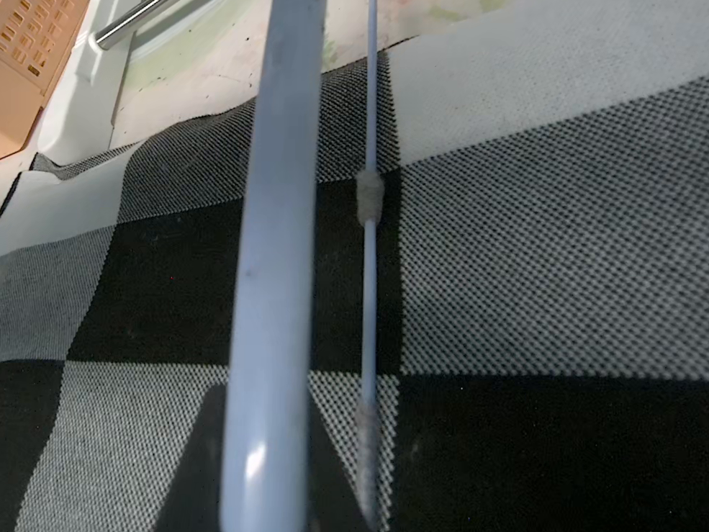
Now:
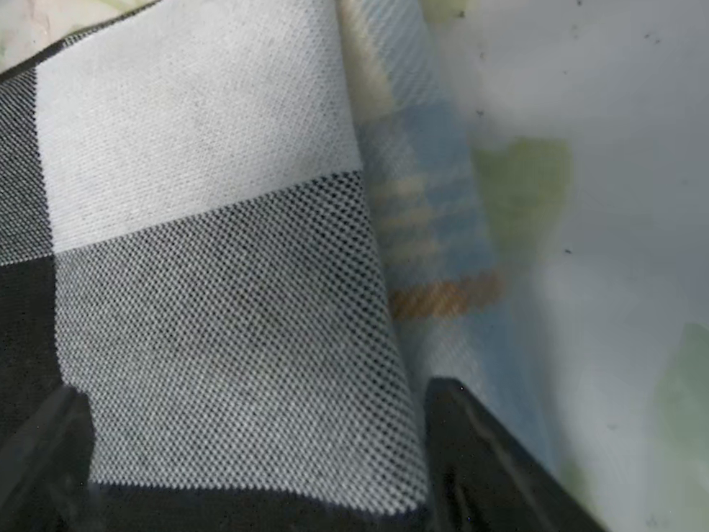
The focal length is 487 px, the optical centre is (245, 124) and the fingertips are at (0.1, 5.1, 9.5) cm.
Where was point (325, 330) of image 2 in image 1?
out of view
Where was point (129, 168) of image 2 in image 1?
[507, 87]
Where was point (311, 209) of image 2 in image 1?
out of view
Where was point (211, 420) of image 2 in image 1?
[614, 303]
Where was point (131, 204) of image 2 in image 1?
[507, 113]
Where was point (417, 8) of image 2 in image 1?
out of view
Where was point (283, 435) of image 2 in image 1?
out of view
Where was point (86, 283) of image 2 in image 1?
[444, 182]
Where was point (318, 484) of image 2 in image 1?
out of view
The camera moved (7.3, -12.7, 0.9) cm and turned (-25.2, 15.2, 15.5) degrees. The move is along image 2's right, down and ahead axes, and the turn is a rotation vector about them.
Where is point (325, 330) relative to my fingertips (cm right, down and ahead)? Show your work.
Same point in image 1: out of view, so can't triangulate
Depth ≈ 12.9 cm
Right of the camera ≈ 2.1 cm
Down from the camera ≈ 5.1 cm
From the fingertips = (right, down, depth) - fingertips = (2.1, 5.1, 12.9) - (0.1, 5.1, 9.5) = (2.0, 0.0, 3.4) cm
Between the fingers? no
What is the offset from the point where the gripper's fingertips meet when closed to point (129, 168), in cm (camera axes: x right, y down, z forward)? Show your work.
Same point in image 1: (507, 87)
Lens distortion: small
With the camera's turn undone = (507, 87) rotated by (25.2, -15.2, -15.5) degrees = (337, -194)
Disparity in y = -194 - 168 = -362 px
Pixels from centre = -194 - 124 = -318 px
Depth = (focal length · move down - pixels from centre · move ahead) / disparity = (487 · (-12.7) - (-318) · 0.9) / (-362) = (-6184.9 - (-286.2)) / (-362) = -5898.7 / (-362) = 16.3 cm
Right of the camera = (x - centre x) · depth / focal length = (129 - 245) · 16.3 / 487 = -3.9 cm
Down from the camera = (y - centre y) · depth / focal length = (168 - 124) · 16.3 / 487 = 1.5 cm
From the fingertips = (right, down, depth) - fingertips = (-3.9, 1.5, 16.3) - (0.1, 5.1, 9.5) = (-4.0, -3.6, 6.8) cm
Between the fingers? no
